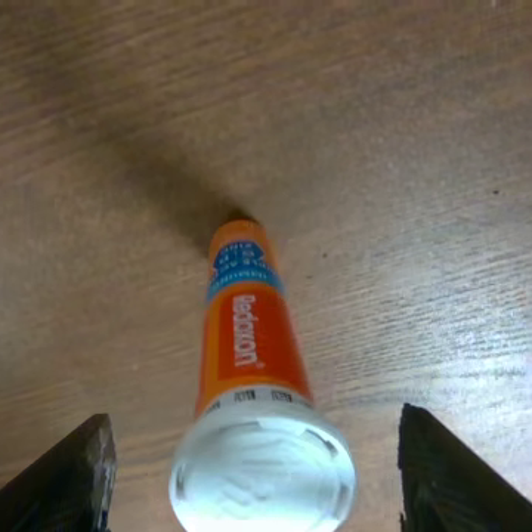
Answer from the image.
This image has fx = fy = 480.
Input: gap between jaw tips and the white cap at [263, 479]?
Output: 1.1 centimetres
